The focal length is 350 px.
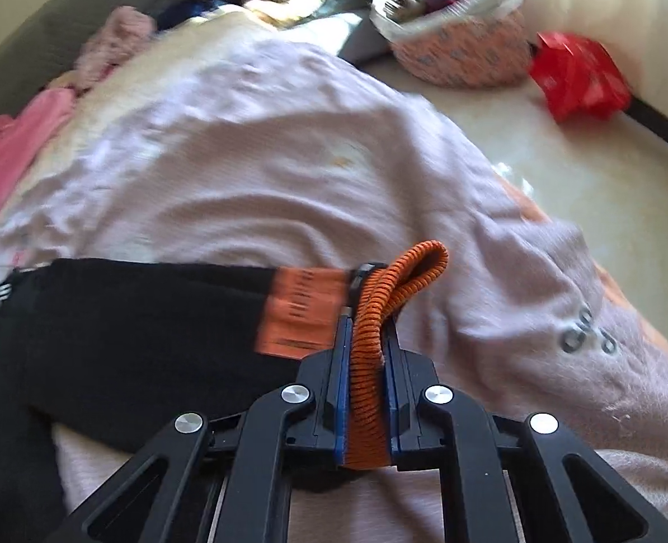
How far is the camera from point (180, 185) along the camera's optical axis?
28.3cm

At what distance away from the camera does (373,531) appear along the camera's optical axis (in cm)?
11.8

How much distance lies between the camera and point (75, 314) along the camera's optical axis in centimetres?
23.3

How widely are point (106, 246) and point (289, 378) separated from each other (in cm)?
23.5

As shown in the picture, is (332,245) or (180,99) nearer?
(332,245)

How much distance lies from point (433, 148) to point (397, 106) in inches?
2.33

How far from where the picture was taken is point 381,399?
92mm

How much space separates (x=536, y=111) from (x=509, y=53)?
0.244 metres

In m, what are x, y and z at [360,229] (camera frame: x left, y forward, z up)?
(-0.015, 0.200, 0.025)

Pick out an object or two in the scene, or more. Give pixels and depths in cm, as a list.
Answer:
- sleeve (144, 340): 20.1 cm
- patterned basket (457, 43): 94.9 cm
- orange ribbed cuff (368, 368): 9.6 cm

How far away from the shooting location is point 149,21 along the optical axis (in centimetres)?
115.9

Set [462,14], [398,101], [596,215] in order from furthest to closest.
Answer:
[462,14]
[596,215]
[398,101]

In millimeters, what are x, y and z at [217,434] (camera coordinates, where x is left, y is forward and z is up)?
(28, 73, -39)

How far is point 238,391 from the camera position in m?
0.170

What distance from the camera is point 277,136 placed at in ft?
0.902

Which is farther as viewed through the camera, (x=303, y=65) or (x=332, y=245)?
(x=303, y=65)

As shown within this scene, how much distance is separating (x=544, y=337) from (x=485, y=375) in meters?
0.031

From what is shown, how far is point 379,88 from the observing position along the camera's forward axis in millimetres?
306
